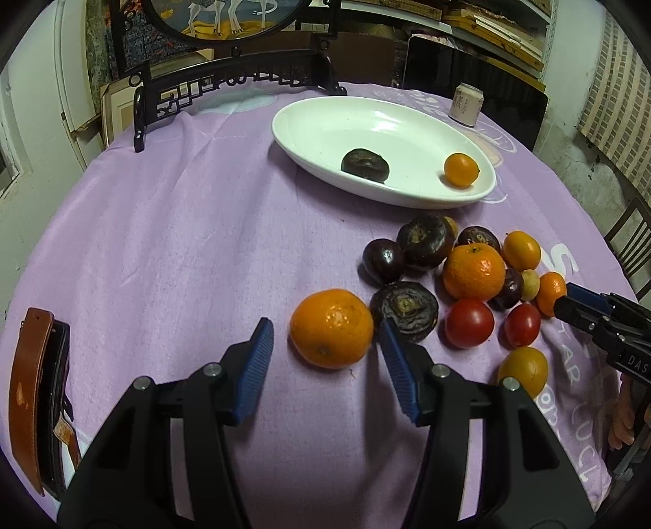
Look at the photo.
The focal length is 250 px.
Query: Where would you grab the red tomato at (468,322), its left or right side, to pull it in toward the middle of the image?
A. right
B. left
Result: B. left
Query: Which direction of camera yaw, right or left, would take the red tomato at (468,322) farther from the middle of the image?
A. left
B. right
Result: A. left
